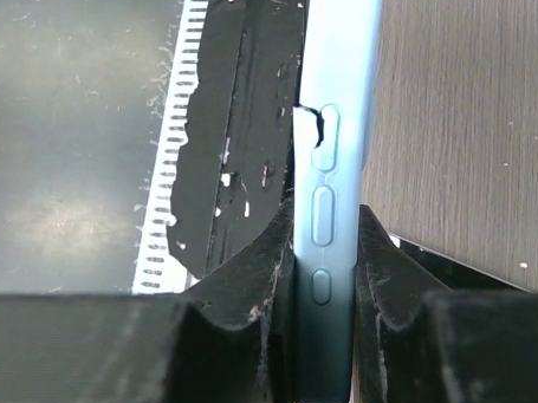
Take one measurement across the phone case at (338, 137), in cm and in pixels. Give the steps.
Physical size ≈ 1.3 cm
Edges: (294, 133), (368, 140)
Apparent size = √((368 - 294)² + (140 - 133)²) = 74 px
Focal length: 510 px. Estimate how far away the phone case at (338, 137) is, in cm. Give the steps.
Depth = focal length × physical size / apparent size = 510 × 1.3 / 74 = 9.0 cm
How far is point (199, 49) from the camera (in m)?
0.491
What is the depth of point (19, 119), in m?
0.515
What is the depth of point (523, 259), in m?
0.397
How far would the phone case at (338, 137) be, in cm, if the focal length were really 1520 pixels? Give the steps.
Depth = focal length × physical size / apparent size = 1520 × 1.3 / 74 = 26.7 cm
